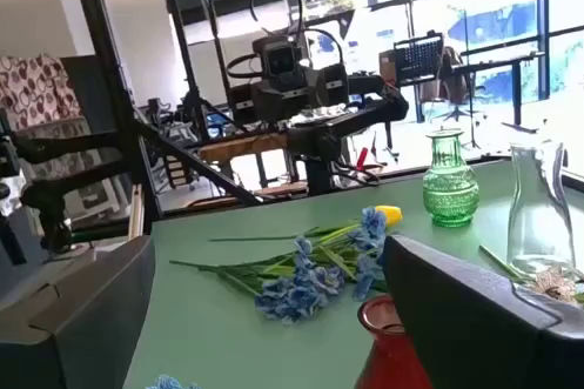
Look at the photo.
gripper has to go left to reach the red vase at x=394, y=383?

no

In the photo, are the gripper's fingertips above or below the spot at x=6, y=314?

Above.

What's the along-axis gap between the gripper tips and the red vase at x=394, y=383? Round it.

8 centimeters forward.

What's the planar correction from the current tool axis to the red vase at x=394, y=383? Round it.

8 centimeters right, then 14 centimeters down.

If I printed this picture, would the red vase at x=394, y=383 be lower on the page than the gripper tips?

Yes.

